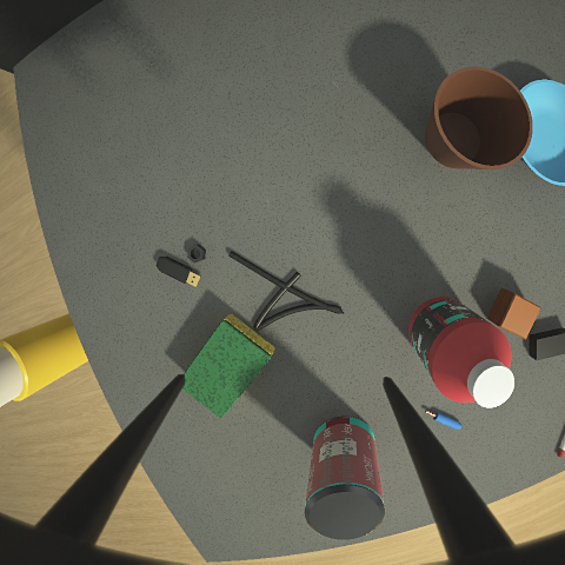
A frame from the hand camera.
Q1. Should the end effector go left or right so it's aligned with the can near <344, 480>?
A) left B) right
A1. B) right

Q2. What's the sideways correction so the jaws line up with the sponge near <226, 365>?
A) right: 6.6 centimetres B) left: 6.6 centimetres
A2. B) left: 6.6 centimetres

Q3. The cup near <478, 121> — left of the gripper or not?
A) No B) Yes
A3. A) No

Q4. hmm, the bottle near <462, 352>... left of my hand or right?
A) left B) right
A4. B) right

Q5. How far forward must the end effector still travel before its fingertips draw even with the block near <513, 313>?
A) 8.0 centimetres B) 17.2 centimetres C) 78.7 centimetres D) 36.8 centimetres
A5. B) 17.2 centimetres

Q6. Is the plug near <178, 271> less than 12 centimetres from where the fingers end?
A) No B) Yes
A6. A) No

